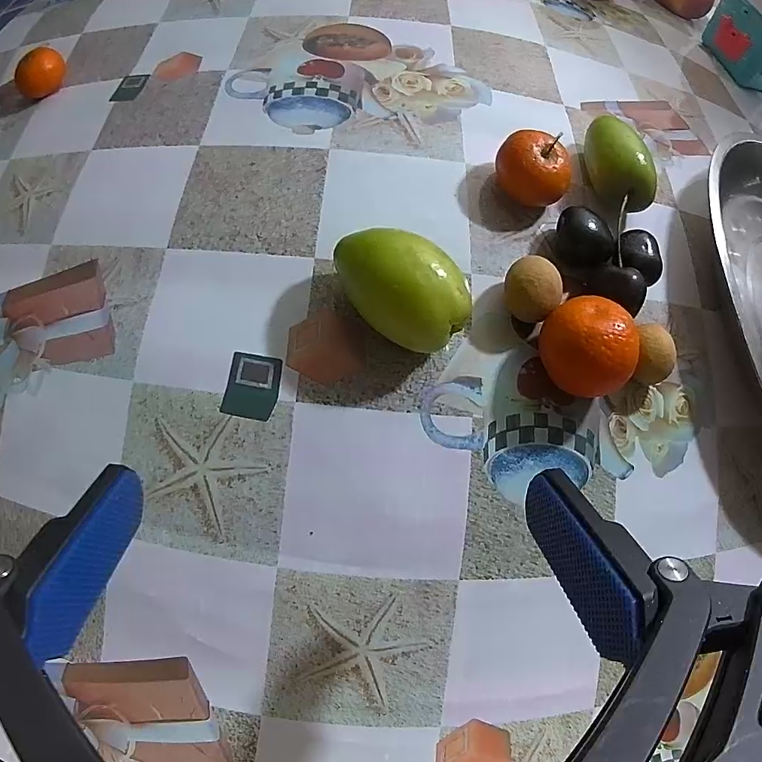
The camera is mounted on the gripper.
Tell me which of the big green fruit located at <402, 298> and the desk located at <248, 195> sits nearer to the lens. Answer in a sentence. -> Of the big green fruit located at <402, 298> and the desk, the lower depth value goes to the big green fruit.
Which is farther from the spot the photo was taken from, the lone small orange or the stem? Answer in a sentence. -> Between the lone small orange and the stem, the greater distance from the camera belongs to the lone small orange.
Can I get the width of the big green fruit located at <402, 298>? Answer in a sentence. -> The breadth of the big green fruit located at <402, 298> is about 5.1 cm.
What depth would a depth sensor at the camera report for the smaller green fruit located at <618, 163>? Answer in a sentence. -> The distance from the camera to the smaller green fruit located at <618, 163> is 17.5 cm.
